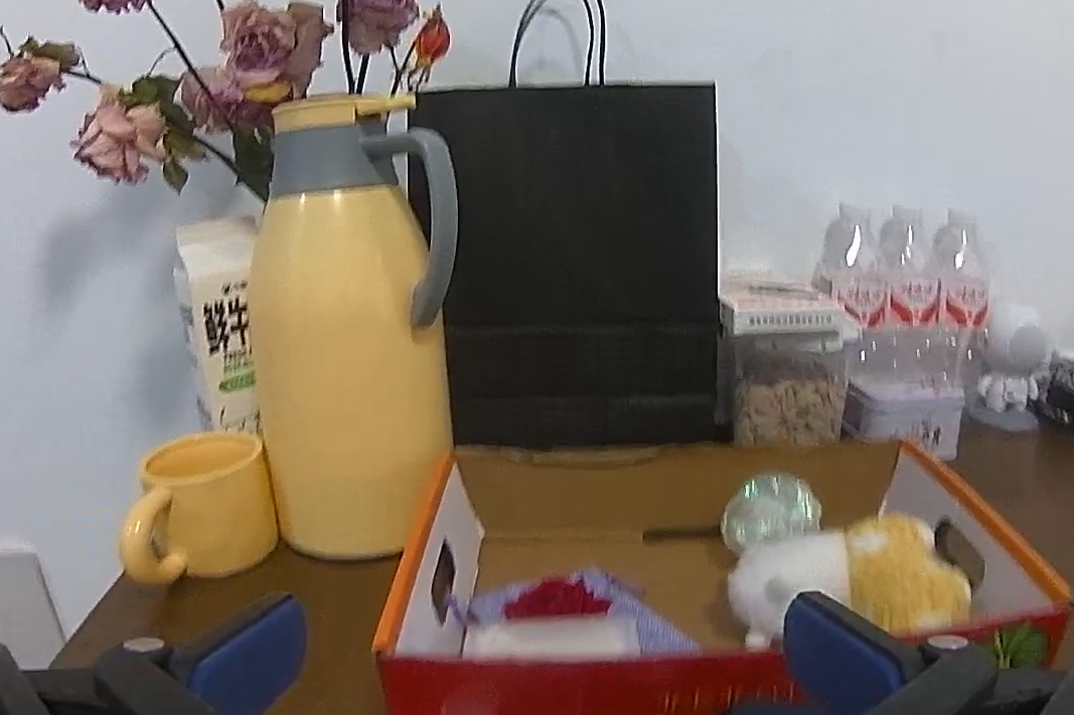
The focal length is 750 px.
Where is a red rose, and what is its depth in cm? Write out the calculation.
Pixel: (562, 598)
Opposite edges: (508, 600), (597, 596)
Size in the image = √((597 - 508)² + (600 - 596)²) = 89 px
Actual size ≈ 5.0 cm
Distance = focal length · actual size / size in the image = 750 · 5.0 / 89 = 42.1 cm
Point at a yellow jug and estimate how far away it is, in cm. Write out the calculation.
Pixel: (350, 366)
Opposite edges: (249, 325), (441, 330)
Size in the image = √((441 - 249)² + (330 - 325)²) = 192 px
Actual size ≈ 13.2 cm
Distance = focal length · actual size / size in the image = 750 · 13.2 / 192 = 51.6 cm
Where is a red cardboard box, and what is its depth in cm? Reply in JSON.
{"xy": [650, 707], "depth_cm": 30.1}
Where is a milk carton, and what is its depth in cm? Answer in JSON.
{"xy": [217, 325], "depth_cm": 54.4}
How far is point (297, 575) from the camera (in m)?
0.493
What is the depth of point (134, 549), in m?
0.427
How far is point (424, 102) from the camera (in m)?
0.572
